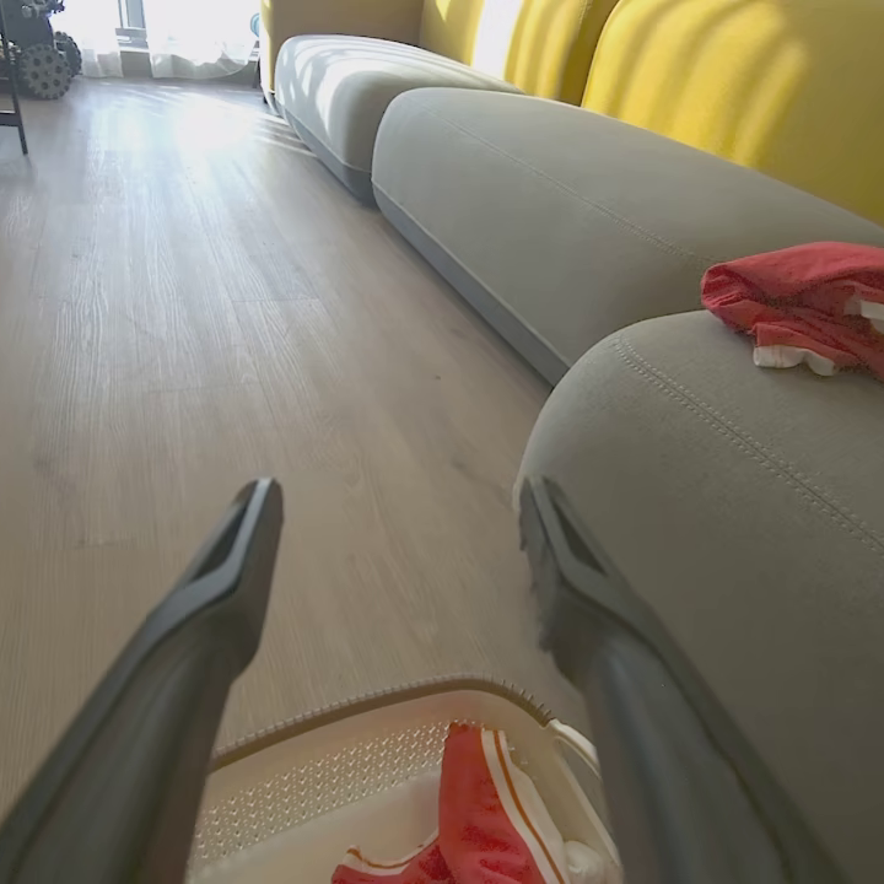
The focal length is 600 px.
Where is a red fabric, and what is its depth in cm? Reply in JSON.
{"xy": [779, 292], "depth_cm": 47.3}
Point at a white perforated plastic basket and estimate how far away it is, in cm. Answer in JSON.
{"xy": [319, 787], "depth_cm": 43.1}
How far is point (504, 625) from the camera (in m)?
0.675
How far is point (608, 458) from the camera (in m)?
0.517
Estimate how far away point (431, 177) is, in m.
1.328
